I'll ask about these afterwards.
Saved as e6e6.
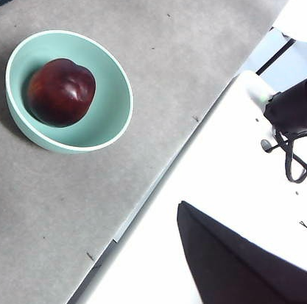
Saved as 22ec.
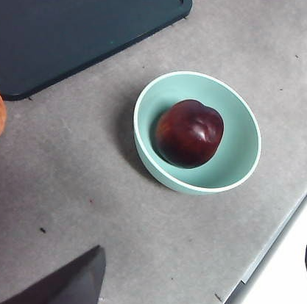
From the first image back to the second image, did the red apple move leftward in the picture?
no

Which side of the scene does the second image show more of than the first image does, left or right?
left

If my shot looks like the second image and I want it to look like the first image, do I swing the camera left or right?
right

